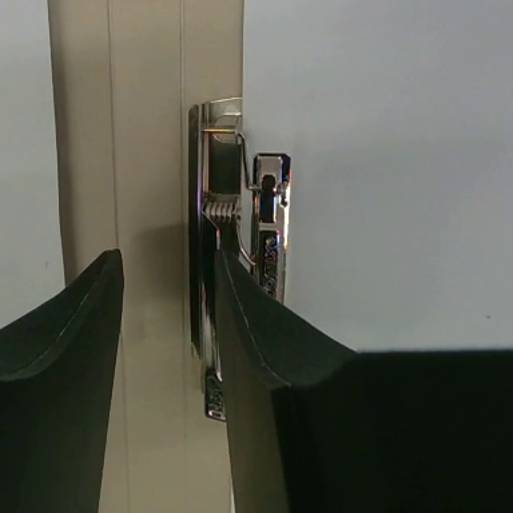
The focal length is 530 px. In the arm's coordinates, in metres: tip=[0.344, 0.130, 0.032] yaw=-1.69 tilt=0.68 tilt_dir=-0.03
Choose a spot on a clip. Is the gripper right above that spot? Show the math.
Clip: at (238, 219)
Spot straight below the gripper: (172, 248)
Gap right in the image ≈ 0.020 m
Gap up in the image ≈ 0.010 m
Image right, in the arm's axes = (cos(yaw), sin(yaw)) = (cos(-1.69), sin(-1.69)) = (-0.119, -0.993)
Image up, in the arm's axes = (-sin(yaw), cos(yaw)) = (0.993, -0.119)
Move = gap right * image right + gap up * image up = 0.020 * (-0.119, -0.993) + 0.010 * (0.993, -0.119) = (0.008, -0.021) m
Goal = tip + move = (0.344, 0.130) + (0.008, -0.021) = (0.352, 0.109) m
Length of the move = sqrt(0.008^2 + (-0.021)^2) = 0.022 m
Lined up (within 0.02 m)? 0.022 >= 0.02, so no
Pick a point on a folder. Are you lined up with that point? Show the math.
Folder: at (143, 72)
Spot straight below the gripper: (172, 248)
Gap right in the image ≈ -0.007 m
Gap up in the image ≈ 0.053 m
Image right, in the arm's axes = (cos(yaw), sin(yaw)) = (cos(-1.69), sin(-1.69)) = (-0.119, -0.993)
Image up, in the arm's axes = (-sin(yaw), cos(yaw)) = (0.993, -0.119)
Move = gap right * image right + gap up * image up = -0.007 * (-0.119, -0.993) + 0.053 * (0.993, -0.119) = (0.053, 0.001) m
Goal = tip + move = (0.344, 0.130) + (0.053, 0.001) = (0.397, 0.131) m
Length of the move = sqrt(0.053^2 + 0.001^2) = 0.053 m
Lined up (within 0.02 m)? 0.053 >= 0.02, so no
